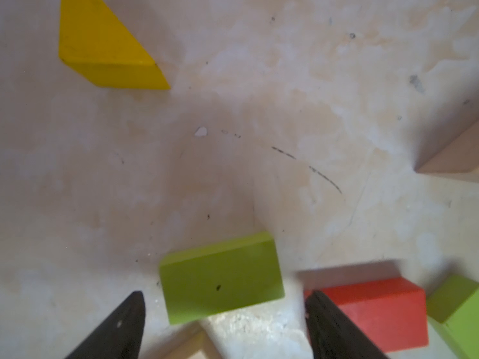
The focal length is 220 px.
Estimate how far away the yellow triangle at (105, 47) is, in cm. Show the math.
Physical size ≈ 3.0 cm
Edge pixels: (77, 72), (127, 29)
Size in pixels = √((127 − 77)² + (72 − 29)²) = 66 px
Distance from the camera = focal length × physical size / size in pixels = 220 × 3.0 / 66 = 10.0 cm
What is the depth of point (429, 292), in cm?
12.9
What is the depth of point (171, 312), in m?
0.106
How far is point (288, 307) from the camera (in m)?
0.126
